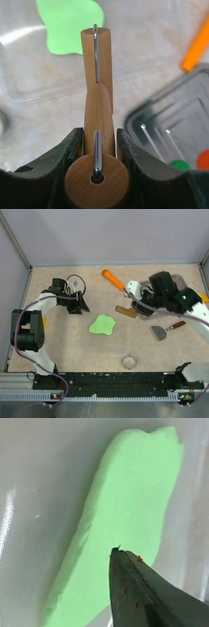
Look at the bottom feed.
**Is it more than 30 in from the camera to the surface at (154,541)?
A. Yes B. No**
B.

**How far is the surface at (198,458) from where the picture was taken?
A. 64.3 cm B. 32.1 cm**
B.

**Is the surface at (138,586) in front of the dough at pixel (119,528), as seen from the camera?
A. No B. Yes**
B.

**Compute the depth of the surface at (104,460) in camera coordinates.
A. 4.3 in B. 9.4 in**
B.

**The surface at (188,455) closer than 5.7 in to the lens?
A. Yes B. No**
B.

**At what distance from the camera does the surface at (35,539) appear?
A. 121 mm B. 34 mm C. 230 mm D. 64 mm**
C.

